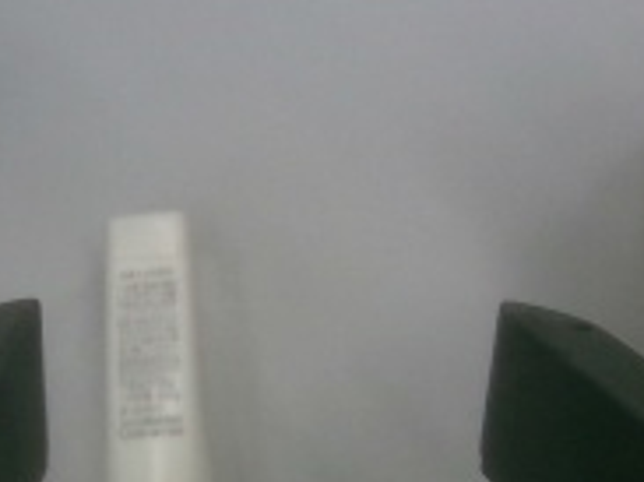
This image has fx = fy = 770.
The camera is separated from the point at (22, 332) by 9 centimeters.
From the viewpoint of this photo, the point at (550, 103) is 21 centimeters away.
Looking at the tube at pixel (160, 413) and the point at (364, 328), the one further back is the point at (364, 328).
